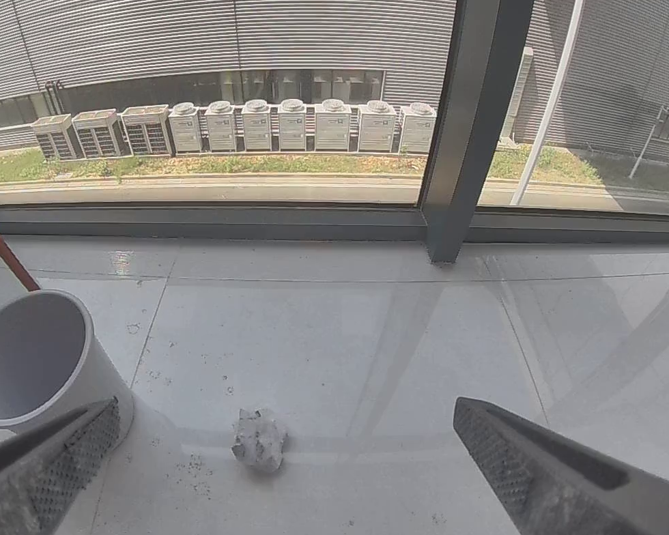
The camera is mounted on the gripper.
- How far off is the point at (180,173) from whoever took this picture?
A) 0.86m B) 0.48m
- A)
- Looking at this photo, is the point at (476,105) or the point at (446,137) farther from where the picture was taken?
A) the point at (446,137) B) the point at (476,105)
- A)
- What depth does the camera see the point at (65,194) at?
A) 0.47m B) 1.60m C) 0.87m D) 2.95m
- C)
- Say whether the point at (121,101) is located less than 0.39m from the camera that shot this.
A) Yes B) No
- B)
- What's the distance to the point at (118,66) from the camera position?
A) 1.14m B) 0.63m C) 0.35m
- B)
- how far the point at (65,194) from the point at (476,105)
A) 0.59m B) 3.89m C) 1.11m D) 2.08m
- C)
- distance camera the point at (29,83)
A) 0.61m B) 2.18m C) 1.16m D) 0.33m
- A)
